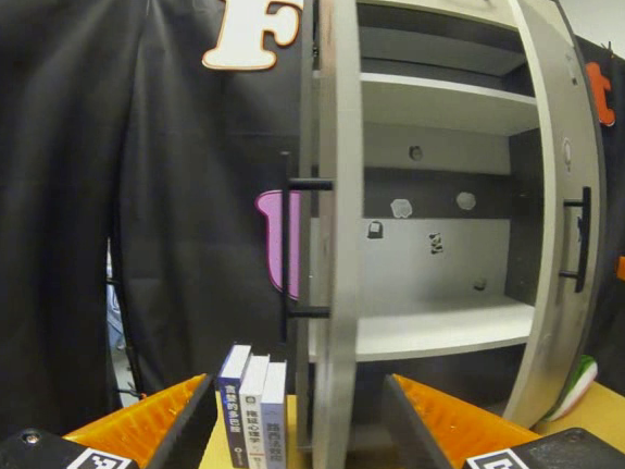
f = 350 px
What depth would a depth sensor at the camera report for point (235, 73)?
Depth: 728 millimeters.
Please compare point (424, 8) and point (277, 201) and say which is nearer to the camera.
Point (424, 8), it seems.
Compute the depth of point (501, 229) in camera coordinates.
It's about 727 millimeters away.
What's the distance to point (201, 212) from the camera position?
Its depth is about 769 millimeters.
